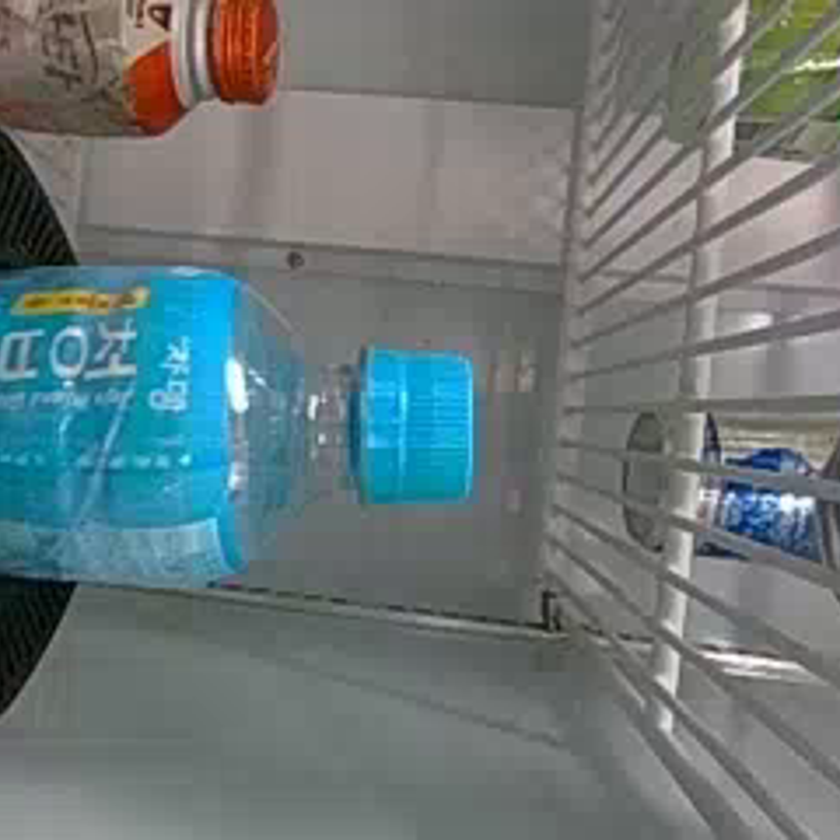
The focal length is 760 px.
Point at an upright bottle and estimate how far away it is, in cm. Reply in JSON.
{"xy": [120, 435], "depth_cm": 13.7}
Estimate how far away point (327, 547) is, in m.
0.415
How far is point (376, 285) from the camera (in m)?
0.418
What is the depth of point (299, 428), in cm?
15.8
